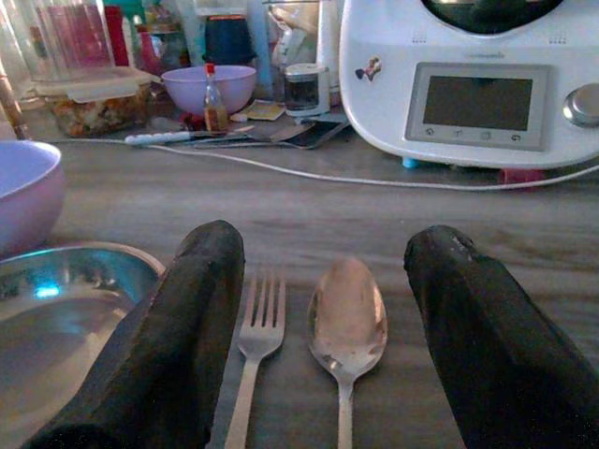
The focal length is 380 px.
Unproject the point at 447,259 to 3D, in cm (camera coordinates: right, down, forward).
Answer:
(3.2, 0.9, 8.1)

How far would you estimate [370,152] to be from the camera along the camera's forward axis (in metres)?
0.435

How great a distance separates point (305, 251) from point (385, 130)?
0.175 metres

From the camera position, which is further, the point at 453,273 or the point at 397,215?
the point at 397,215

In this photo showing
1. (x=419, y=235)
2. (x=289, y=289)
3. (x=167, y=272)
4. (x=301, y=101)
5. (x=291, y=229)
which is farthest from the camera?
(x=301, y=101)

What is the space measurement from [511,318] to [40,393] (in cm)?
19.5

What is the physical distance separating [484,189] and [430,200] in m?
0.053

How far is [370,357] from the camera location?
0.179m

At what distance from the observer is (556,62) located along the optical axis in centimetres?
33.7

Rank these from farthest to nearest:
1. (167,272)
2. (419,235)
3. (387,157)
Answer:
(387,157)
(419,235)
(167,272)

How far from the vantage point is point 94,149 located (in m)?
0.482

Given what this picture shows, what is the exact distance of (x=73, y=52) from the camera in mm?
531

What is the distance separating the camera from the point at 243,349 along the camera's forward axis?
0.614 ft

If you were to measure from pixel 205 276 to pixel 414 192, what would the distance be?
30.3cm

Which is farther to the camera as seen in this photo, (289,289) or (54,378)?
(289,289)

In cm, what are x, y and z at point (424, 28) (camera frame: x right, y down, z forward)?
(12.8, -19.5, 38.7)

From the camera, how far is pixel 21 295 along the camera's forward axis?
208mm

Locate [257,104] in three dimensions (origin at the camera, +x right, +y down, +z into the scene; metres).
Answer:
(-0.065, -0.181, 0.598)

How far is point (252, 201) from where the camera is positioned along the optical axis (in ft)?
1.105

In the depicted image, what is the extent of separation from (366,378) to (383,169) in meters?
0.257

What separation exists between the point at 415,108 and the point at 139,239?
277 millimetres

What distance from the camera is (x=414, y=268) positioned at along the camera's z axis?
0.097 metres

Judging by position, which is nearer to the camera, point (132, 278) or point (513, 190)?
point (132, 278)
